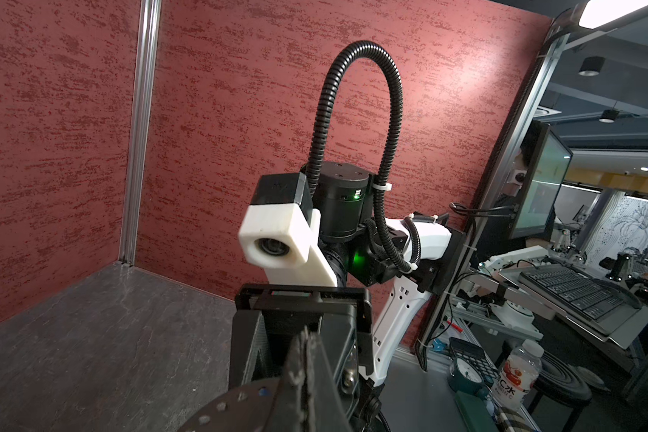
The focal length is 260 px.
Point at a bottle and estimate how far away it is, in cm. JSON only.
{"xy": [521, 368], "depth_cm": 65.8}
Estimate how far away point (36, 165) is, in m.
0.544
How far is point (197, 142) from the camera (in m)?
0.785
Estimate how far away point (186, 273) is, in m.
0.889
